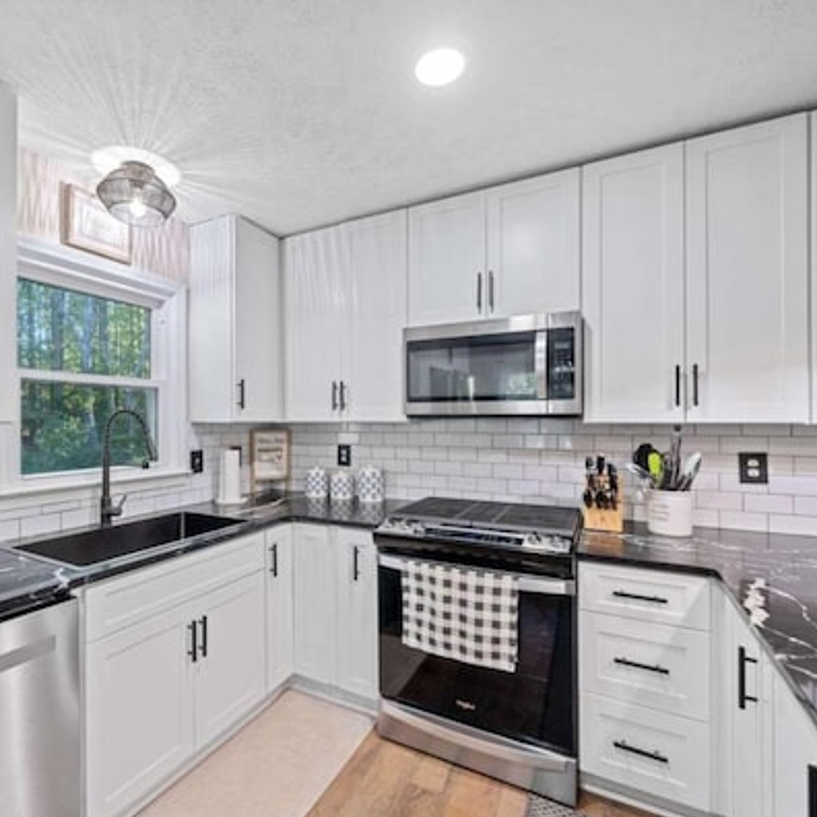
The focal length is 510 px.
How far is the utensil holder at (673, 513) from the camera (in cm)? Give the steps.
Opposite edges: (646, 513), (694, 513)
Actual size ~ 19.0 cm
Size in pixels = 694 - 646 = 48 px
Distance = focal length * actual size / size in pixels = 510 * 19.0 / 48 = 201.9 cm
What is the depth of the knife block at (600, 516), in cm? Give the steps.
Opposite edges: (582, 515), (624, 515)
Actual size ~ 17.9 cm
Size in pixels = 624 - 582 = 42 px
Distance = focal length * actual size / size in pixels = 510 * 17.9 / 42 = 217.4 cm
